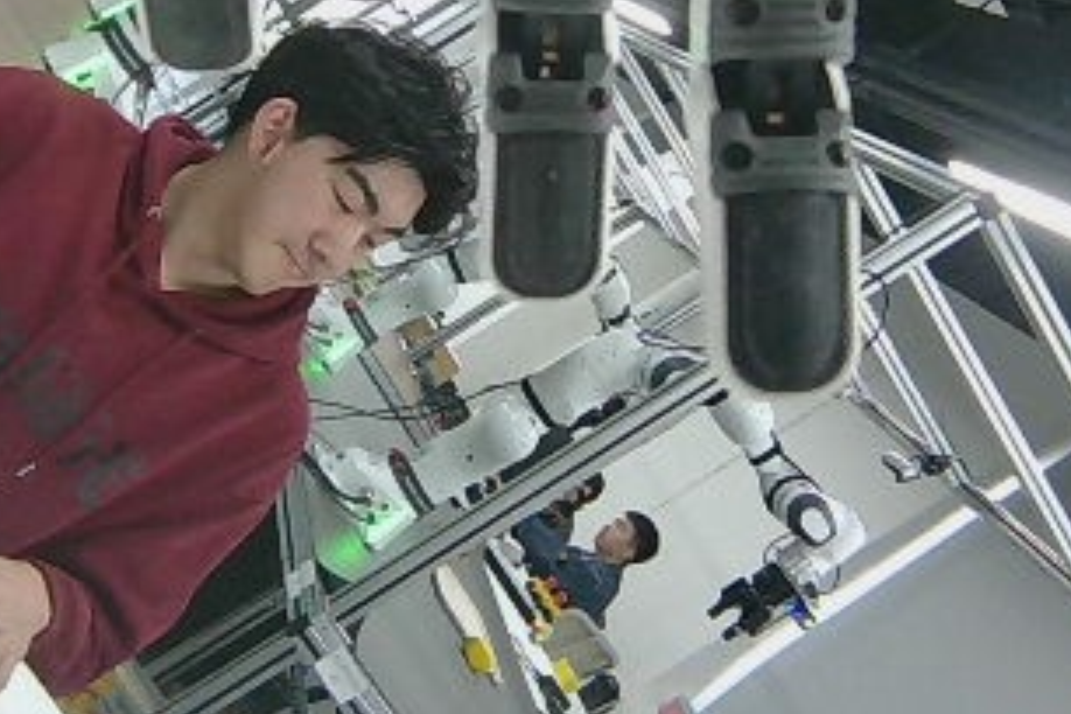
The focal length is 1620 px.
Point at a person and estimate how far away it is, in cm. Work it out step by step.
Position in the image: (92, 306)
Opposite edges: (52, 80), (156, 641)
Size in pixels = √((156 - 52)² + (641 - 80)²) = 571 px
True size ≈ 54.0 cm
Depth = focal length × true size / size in pixels = 1620 × 54.0 / 571 = 153.2 cm
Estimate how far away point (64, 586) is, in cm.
136.0
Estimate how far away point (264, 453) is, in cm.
155.2
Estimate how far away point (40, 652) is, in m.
1.334
